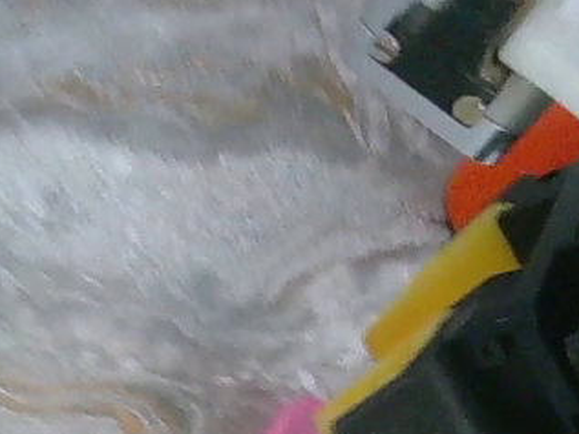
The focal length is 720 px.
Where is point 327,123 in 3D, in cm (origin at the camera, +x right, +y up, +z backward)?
(1.5, 3.7, -30.2)

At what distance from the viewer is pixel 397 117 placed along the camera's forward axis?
1.034ft

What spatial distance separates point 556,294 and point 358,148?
166 mm

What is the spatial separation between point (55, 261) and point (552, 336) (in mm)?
168

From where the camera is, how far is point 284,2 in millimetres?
315

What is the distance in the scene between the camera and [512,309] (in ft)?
0.45

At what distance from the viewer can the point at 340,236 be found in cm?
28.7

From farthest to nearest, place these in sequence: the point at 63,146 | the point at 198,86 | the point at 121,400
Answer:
the point at 198,86 > the point at 63,146 > the point at 121,400

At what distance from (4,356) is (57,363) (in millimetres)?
18

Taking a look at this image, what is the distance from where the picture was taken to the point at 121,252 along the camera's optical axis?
0.25 m

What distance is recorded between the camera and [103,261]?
9.85 inches

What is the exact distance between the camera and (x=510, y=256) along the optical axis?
19.8 cm

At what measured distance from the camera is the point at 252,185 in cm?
28.1

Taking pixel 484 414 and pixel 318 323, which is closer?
pixel 484 414

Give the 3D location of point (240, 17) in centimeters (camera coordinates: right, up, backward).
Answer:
(-2.1, 8.1, -30.5)

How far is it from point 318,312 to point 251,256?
0.109ft

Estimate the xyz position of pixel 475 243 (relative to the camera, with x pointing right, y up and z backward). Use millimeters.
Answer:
(50, -8, -202)

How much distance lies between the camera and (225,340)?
0.840 ft

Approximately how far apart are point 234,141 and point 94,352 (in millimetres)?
100

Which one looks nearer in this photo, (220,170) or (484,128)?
(484,128)

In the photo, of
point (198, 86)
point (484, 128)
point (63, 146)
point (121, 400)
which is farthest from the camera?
point (198, 86)

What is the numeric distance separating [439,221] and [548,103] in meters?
0.17

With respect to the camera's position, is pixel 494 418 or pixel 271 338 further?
pixel 271 338
